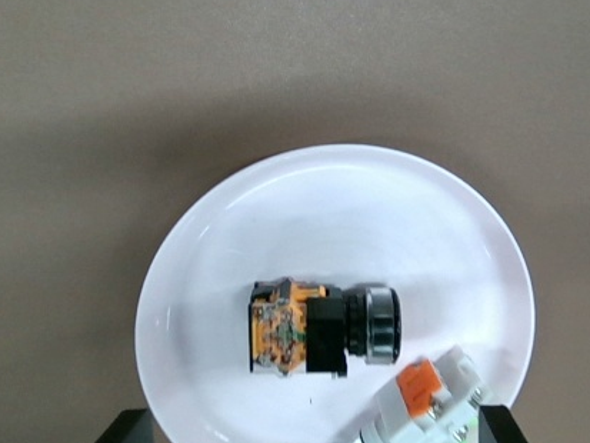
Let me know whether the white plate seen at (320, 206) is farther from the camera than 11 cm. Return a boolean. true
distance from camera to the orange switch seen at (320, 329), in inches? 9.7 in
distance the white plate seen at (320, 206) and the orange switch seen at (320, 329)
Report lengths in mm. 56 mm
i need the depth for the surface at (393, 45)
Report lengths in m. 0.243 m
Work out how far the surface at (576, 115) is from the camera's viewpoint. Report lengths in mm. 253 mm
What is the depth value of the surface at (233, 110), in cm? 24.8 cm
